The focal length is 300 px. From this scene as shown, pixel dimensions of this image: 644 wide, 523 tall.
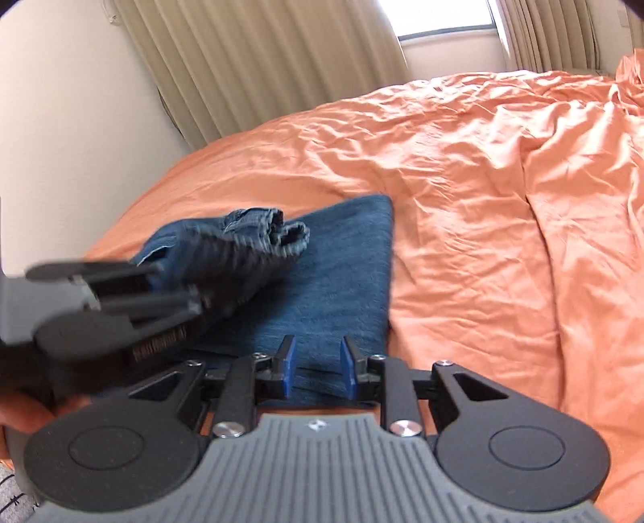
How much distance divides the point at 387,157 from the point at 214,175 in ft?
1.520

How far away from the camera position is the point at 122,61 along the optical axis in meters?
1.227

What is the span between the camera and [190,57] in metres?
1.333

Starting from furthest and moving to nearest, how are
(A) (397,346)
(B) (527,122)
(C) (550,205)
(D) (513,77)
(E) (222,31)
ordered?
(E) (222,31)
(D) (513,77)
(B) (527,122)
(C) (550,205)
(A) (397,346)

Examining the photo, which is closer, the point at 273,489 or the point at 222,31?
the point at 273,489

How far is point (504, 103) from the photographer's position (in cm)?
45.9

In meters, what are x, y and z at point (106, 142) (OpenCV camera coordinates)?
(-1.134, -0.695, 1.210)

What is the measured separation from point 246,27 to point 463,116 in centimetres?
136.9

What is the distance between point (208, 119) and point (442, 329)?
74.57 inches

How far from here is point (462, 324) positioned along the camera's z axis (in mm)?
191

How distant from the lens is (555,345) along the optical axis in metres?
0.144

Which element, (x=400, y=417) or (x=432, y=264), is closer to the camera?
(x=400, y=417)

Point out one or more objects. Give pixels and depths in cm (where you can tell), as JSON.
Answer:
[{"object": "orange bedsheet", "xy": [463, 193], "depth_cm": 29.7}, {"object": "cream wall", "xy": [60, 121]}]

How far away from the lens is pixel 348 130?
1.912 ft

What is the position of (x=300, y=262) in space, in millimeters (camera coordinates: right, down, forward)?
(-17, -9, 285)

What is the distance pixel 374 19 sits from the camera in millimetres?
1025

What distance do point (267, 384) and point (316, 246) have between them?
0.216 meters

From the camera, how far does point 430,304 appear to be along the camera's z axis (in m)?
0.215
